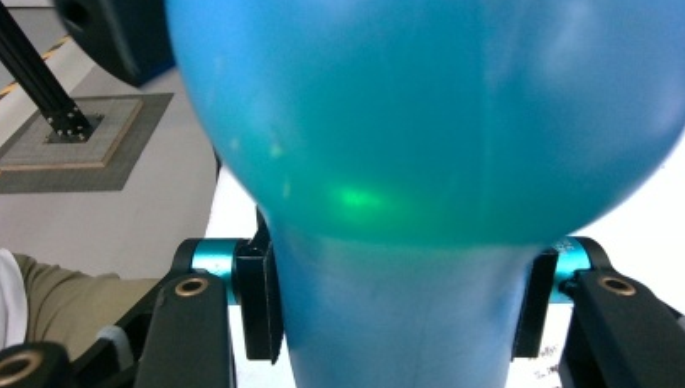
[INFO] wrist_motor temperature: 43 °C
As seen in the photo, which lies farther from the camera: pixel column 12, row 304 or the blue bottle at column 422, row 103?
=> pixel column 12, row 304
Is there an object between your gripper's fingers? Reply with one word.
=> Yes
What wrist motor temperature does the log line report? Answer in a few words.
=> 43 °C
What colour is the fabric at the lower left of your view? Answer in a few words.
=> Khaki or olive brown
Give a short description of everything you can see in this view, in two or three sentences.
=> A shiny, rounded blue object with a narrower lower part fills much of the view, with black gripper parts on either side of it. Behind it is a bright white surface, and a pale floor with a black post on a square base is visible at the upper left. Part of someone's clothing shows at the lower left.
